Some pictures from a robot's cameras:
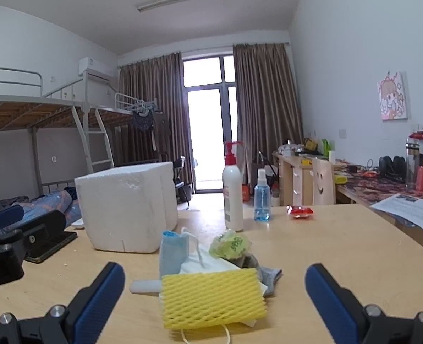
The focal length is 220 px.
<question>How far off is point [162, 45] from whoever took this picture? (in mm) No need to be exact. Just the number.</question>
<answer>3764</answer>
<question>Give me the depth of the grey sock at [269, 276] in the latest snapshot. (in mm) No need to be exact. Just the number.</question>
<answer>271</answer>
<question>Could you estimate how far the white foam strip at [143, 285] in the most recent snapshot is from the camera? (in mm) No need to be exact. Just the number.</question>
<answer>273</answer>
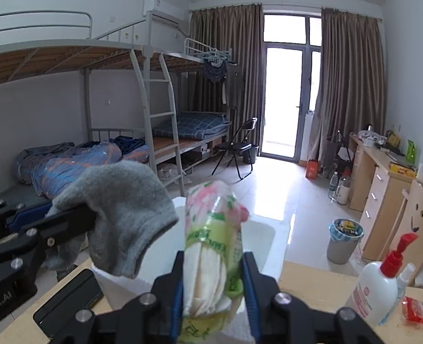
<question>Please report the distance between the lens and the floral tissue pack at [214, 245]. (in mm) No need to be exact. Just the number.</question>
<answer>94</answer>
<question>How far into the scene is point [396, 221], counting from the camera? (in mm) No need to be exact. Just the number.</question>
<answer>869</answer>
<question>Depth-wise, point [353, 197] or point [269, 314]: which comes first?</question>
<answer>point [269, 314]</answer>
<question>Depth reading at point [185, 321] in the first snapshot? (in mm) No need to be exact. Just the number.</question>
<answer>183</answer>
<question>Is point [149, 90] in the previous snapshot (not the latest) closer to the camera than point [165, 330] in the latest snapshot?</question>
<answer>No</answer>
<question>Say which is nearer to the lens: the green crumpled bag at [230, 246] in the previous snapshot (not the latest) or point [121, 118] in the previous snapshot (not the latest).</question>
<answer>green crumpled bag at [230, 246] in the previous snapshot (not the latest)</answer>
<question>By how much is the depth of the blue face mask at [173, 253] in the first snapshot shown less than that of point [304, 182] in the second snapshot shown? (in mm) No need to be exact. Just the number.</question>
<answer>2494</answer>
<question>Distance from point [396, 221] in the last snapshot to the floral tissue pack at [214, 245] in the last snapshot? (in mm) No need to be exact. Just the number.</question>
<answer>1311</answer>
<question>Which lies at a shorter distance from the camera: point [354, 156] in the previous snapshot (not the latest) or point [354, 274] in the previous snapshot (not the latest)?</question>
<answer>point [354, 274] in the previous snapshot (not the latest)</answer>
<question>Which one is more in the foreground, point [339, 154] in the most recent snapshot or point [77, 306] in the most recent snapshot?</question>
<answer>point [77, 306] in the most recent snapshot</answer>
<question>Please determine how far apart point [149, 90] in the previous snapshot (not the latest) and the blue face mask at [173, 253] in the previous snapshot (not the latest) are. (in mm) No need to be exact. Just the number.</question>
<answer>4097</answer>
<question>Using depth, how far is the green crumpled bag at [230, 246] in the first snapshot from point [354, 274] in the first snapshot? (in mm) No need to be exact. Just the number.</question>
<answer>205</answer>
